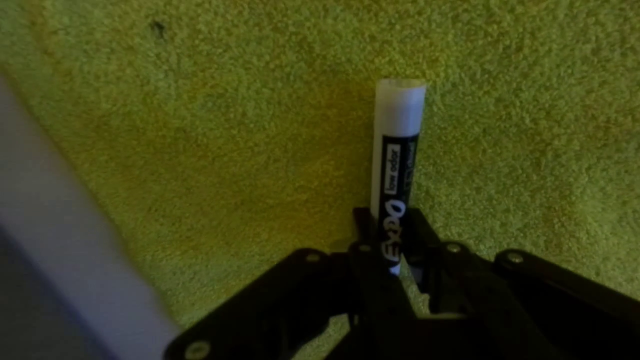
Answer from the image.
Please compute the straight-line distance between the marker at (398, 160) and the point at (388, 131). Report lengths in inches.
0.5
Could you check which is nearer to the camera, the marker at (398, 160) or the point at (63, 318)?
marker at (398, 160)
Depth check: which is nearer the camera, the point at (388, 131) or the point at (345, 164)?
point at (388, 131)
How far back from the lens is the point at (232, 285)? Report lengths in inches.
8.2
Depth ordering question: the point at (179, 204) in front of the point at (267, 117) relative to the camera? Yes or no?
no
